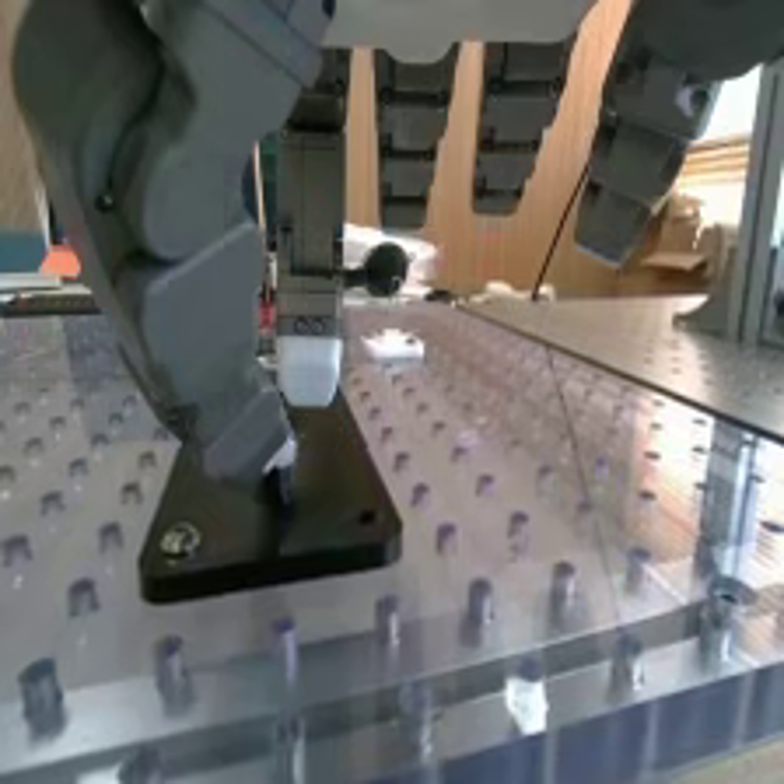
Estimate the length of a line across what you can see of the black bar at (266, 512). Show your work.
Actual size ≈ 7.0 cm
Opposite edges: (142, 558), (376, 473)
Size in the image = √((376 - 142)² + (558 - 473)²) = 249 px
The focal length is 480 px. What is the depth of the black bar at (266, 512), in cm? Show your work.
Depth = focal length · actual size / size in the image = 480 · 7.0 / 249 = 13.5 cm
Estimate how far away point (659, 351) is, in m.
0.368
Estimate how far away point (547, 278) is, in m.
3.166
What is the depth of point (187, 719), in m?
0.090
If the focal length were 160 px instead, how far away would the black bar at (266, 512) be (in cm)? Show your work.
Depth = focal length · actual size / size in the image = 160 · 7.0 / 249 = 4.5 cm
